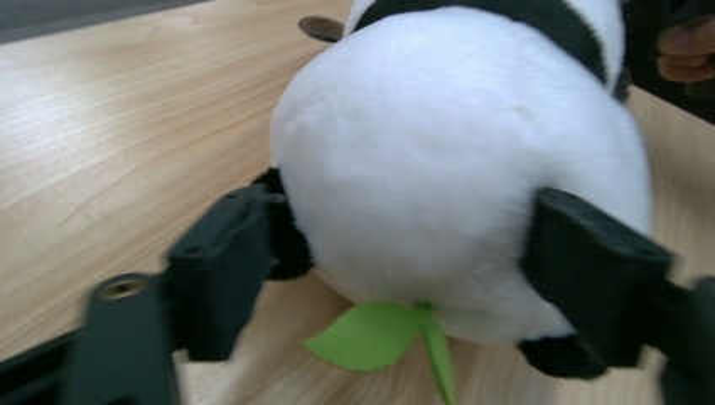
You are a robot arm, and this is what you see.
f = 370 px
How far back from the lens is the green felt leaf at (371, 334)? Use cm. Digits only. 10.2
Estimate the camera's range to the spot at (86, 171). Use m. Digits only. 0.176
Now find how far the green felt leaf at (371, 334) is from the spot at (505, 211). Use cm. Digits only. 4.9
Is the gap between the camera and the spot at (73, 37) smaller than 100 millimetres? No.
